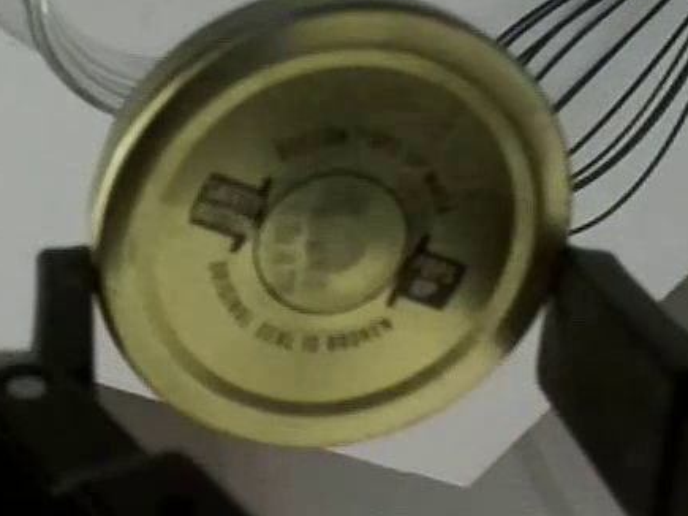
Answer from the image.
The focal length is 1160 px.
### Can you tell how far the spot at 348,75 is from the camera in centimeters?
15.7 centimeters

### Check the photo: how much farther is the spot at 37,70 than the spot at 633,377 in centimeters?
24.5 centimeters

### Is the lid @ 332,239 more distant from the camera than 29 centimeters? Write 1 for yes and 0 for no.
0

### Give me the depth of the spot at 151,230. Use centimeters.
15.9 centimeters

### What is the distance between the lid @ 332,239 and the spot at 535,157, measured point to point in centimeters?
3.0 centimeters

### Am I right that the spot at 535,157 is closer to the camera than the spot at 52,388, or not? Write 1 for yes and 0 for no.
0

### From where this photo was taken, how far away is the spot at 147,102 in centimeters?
15.5 centimeters

